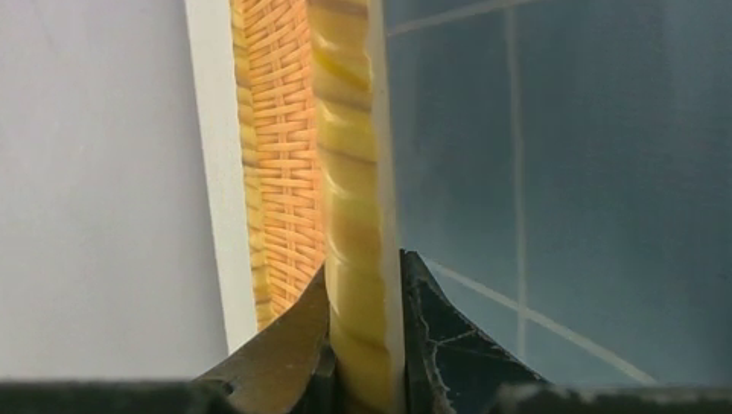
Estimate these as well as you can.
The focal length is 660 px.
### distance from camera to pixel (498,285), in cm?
18.7

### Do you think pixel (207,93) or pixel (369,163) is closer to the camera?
pixel (369,163)

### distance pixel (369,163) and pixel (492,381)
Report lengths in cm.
3.0

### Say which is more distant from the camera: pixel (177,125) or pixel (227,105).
pixel (177,125)

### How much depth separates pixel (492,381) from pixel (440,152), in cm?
13.2

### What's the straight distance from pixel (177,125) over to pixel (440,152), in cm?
60.2

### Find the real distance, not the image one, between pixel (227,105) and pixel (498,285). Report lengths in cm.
42.0

